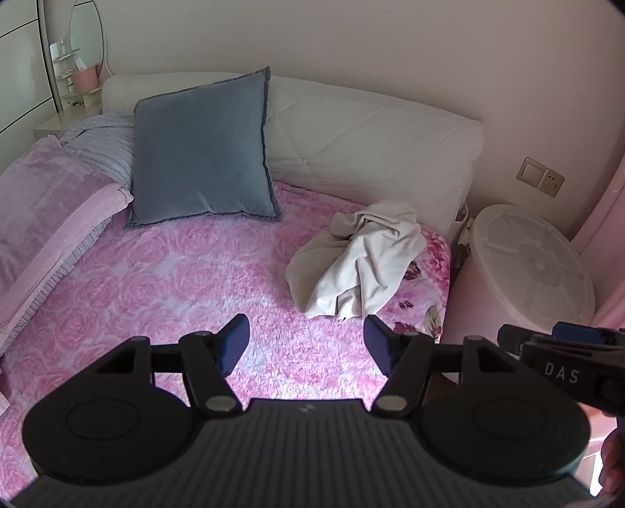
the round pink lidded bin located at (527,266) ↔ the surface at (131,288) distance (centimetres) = 102
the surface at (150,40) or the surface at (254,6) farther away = surface at (150,40)
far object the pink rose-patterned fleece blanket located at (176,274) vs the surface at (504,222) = surface at (504,222)
